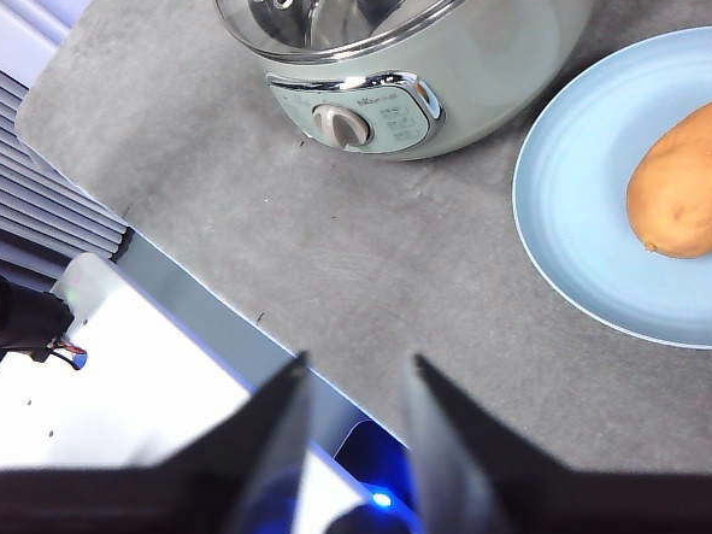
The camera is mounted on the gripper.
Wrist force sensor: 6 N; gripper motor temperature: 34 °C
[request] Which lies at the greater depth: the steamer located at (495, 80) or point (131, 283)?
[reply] point (131, 283)
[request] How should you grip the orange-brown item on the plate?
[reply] Gently, around its sides.
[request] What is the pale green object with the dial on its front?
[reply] It is an electric cooking pot.
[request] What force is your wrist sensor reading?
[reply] My wrist force sensor is reading 6 N.
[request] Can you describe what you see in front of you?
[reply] A grey tabletop holds a pale green electric cooking pot and a light blue plate with an orange-brown, potato-like item on it. Beyond the table's edge there is a white surface, some ridged material and a glowing blue light. Dark, blurry gripper fingers reach in from the bottom of the view.
